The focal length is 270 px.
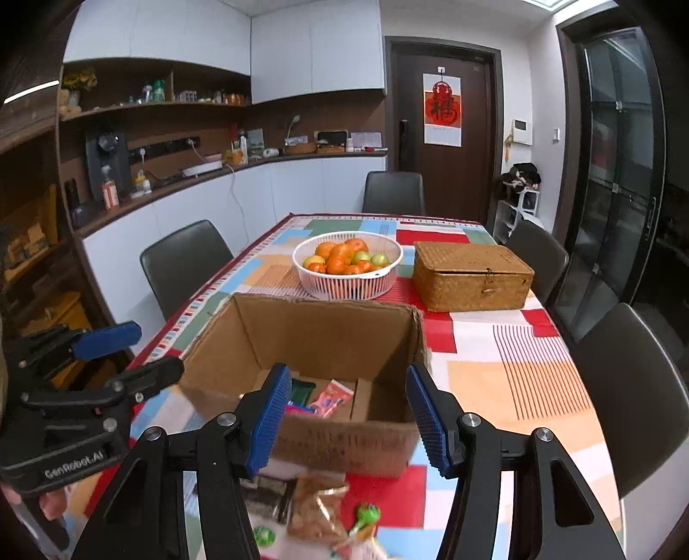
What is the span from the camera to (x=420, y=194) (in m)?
1.521

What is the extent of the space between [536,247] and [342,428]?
78.5 centimetres

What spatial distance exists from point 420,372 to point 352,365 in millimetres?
245

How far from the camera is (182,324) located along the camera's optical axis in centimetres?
49.5

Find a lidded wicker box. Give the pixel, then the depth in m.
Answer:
(472,276), 0.468 m

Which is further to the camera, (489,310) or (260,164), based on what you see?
(260,164)

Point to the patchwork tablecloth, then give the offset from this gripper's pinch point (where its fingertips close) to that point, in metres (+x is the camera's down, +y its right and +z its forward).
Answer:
(508,358), offset (0.070, 0.278, 0.264)

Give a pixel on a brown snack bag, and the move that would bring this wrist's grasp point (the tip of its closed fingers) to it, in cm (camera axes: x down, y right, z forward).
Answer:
(317, 504), offset (16.9, -3.2, 7.3)

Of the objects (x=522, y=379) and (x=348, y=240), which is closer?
(x=522, y=379)

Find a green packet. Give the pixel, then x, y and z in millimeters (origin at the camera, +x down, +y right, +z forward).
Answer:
(302,391), at (128, -63, 341)

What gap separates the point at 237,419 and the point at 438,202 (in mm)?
2449

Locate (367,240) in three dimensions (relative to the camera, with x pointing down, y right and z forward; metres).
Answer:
(-0.151, 0.053, 0.703)

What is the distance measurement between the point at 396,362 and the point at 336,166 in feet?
5.774

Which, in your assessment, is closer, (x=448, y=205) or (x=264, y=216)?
(x=264, y=216)

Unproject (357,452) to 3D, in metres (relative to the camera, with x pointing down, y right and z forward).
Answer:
(0.135, 0.008, 0.202)

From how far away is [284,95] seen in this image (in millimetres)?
1478

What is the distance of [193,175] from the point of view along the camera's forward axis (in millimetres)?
1153

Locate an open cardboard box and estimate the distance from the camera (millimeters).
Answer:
[319, 328], 317 millimeters

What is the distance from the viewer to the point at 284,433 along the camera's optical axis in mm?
204

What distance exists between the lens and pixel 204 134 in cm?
148.4

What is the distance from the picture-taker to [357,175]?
5.796ft

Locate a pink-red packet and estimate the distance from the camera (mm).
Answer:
(332,399), 338 mm

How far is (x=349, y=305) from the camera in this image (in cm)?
29.1
